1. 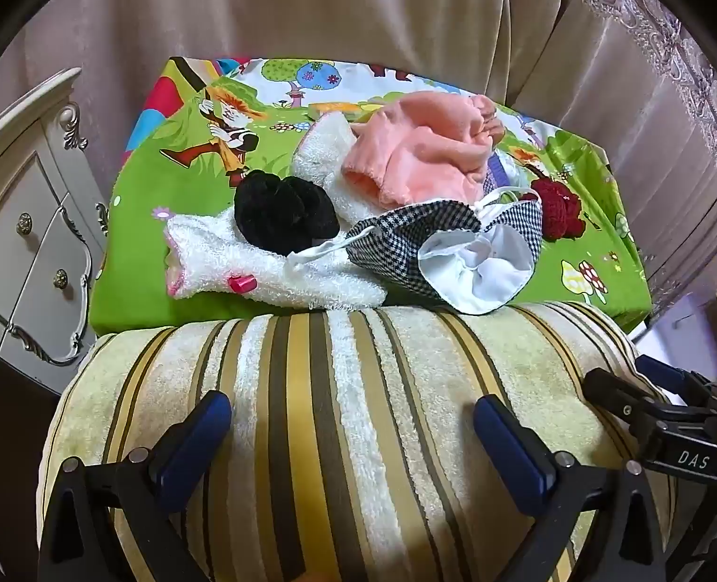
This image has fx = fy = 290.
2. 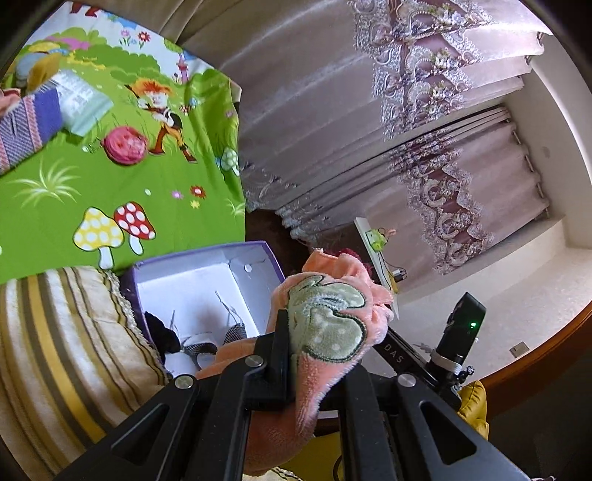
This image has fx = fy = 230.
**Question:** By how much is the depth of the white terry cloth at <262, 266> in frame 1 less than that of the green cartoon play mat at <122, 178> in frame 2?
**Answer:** 0.067 m

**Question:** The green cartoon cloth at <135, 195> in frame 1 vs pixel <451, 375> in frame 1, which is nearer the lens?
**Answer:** pixel <451, 375> in frame 1

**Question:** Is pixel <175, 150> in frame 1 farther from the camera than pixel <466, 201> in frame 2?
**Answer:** no

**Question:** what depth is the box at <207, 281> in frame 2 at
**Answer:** 0.440 m

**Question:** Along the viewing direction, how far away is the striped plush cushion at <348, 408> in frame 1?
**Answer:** 0.104 m

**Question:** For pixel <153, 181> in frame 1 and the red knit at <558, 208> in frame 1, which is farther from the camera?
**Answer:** the red knit at <558, 208> in frame 1

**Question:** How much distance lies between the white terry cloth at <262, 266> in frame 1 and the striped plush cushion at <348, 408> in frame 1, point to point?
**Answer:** 0.098 m

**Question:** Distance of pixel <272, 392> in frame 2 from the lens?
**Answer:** 0.068 m

